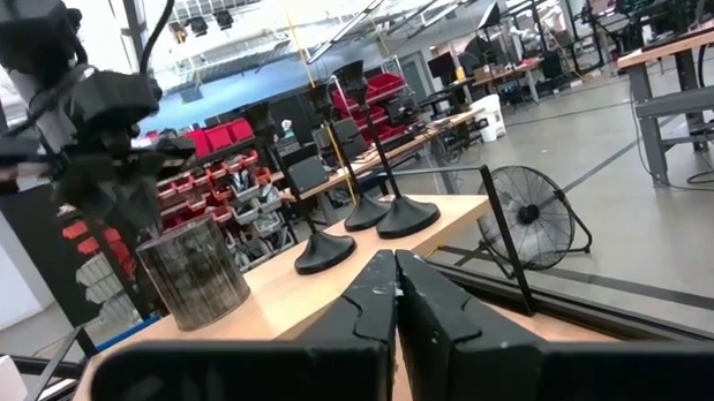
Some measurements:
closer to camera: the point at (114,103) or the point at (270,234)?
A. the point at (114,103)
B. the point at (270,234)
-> A
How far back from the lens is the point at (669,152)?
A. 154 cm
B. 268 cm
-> B
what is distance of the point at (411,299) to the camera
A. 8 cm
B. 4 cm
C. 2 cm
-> A
